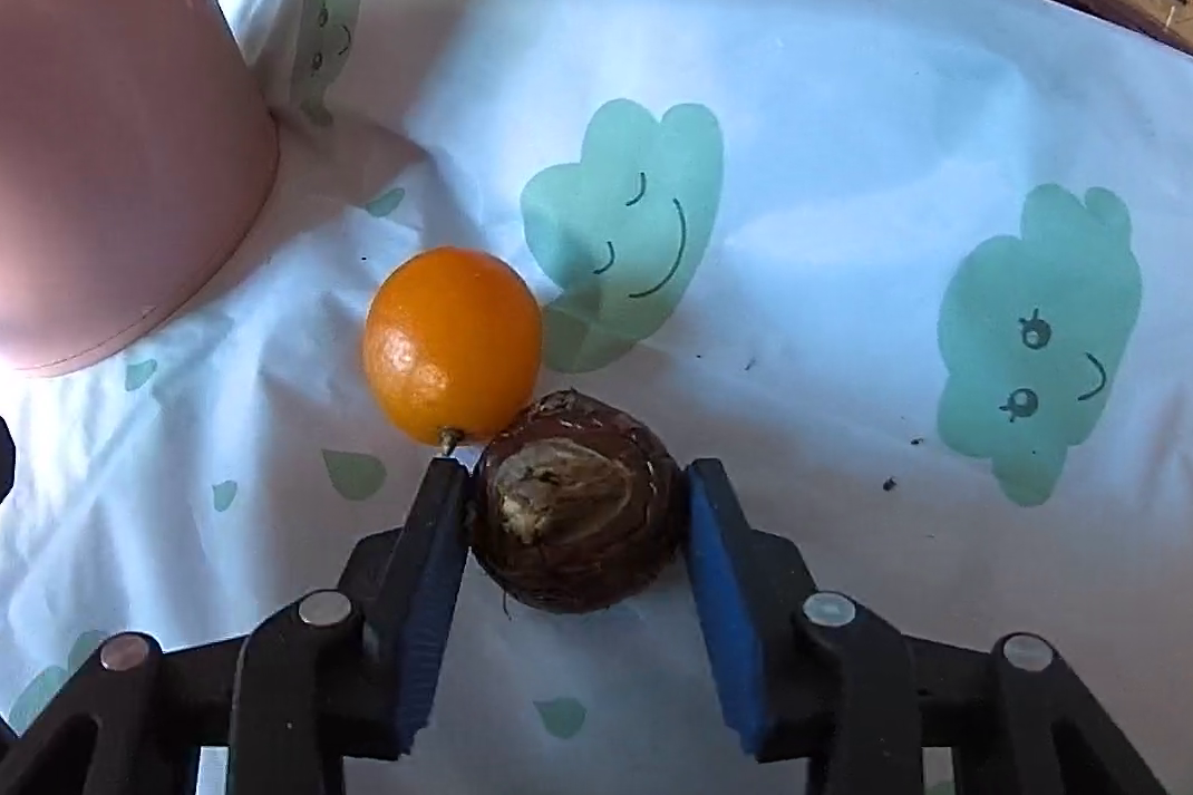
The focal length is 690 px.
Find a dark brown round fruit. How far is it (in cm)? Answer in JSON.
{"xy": [576, 522], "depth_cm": 10.4}
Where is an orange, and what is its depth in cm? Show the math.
Pixel: (453, 326)
Opposite edges: (451, 248), (451, 440)
Size in the image = 440 - 248 = 192 px
True size ≈ 3.7 cm
Depth = focal length * true size / size in the image = 690 * 3.7 / 192 = 13.3 cm
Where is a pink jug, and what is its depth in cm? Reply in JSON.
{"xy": [26, 105], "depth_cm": 11.9}
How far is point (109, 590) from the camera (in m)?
0.113
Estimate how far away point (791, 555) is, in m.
0.089
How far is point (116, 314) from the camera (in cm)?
15.9
